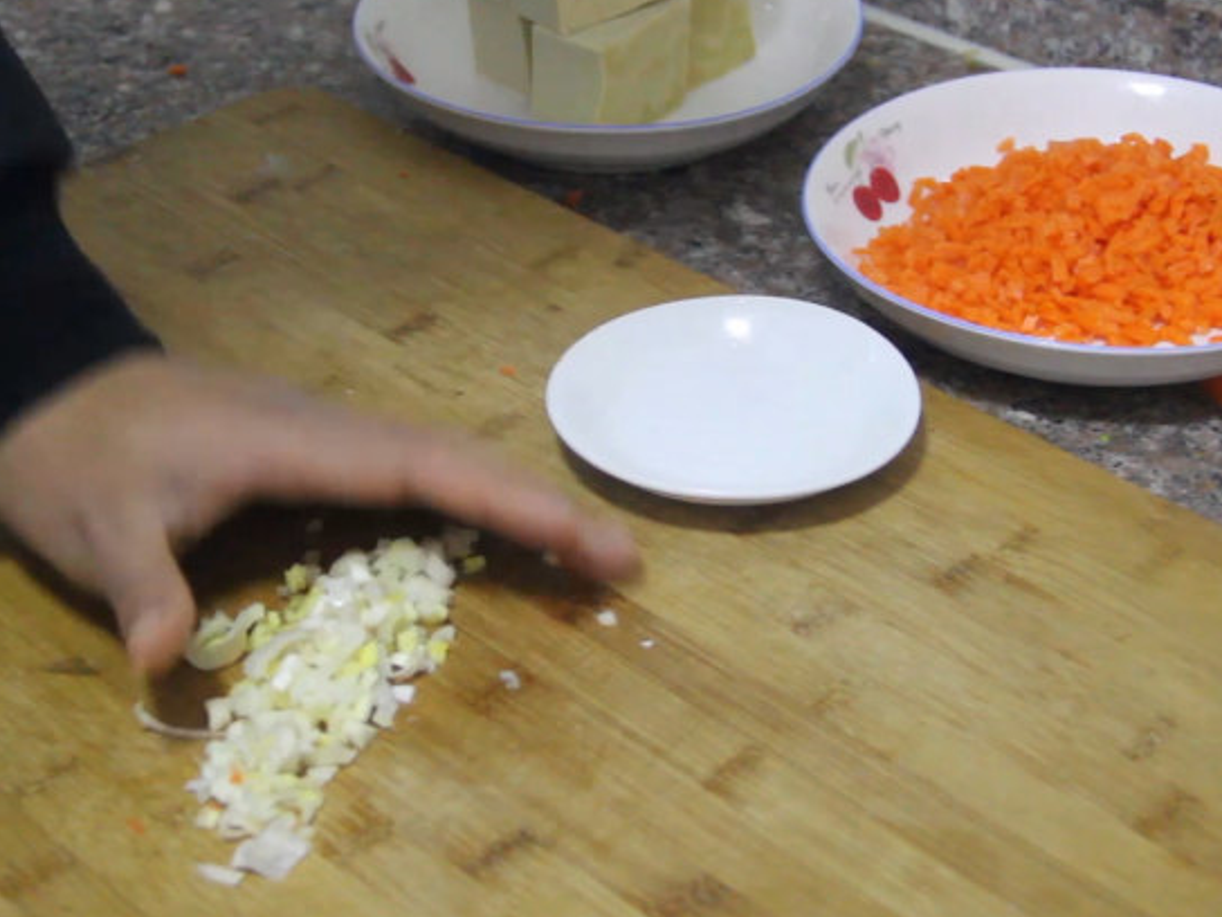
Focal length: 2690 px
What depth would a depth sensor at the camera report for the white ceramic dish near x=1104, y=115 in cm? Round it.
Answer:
about 95 cm
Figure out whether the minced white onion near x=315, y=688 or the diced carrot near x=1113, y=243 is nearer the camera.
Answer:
the minced white onion
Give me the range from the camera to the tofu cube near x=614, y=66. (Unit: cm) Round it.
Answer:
about 93 cm
